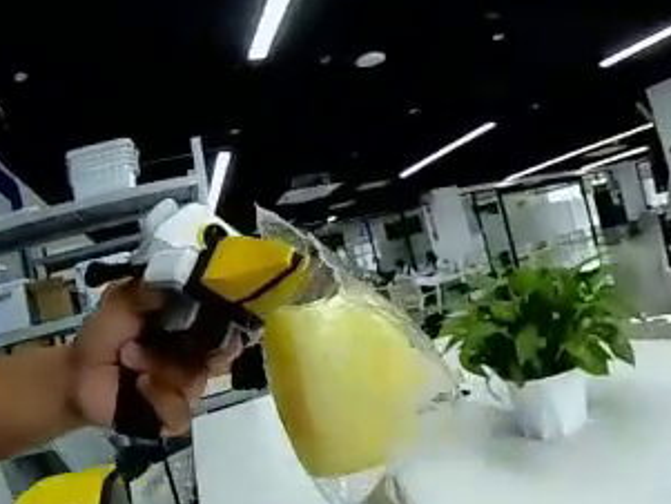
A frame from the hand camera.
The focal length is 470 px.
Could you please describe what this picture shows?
A hand grips a dark-handled device with yellow parts and clear plastic at its front, near a leafy green plant in a white pot, with shelves and a large indoor space behind.
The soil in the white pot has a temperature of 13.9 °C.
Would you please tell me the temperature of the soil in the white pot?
13.9 °C
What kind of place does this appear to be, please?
It appears to be an open, office-like indoor space with a dark ceiling and strip lights.
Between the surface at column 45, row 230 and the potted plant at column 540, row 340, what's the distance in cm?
The distance of the surface at column 45, row 230 from the potted plant at column 540, row 340 is about 258.5cm.
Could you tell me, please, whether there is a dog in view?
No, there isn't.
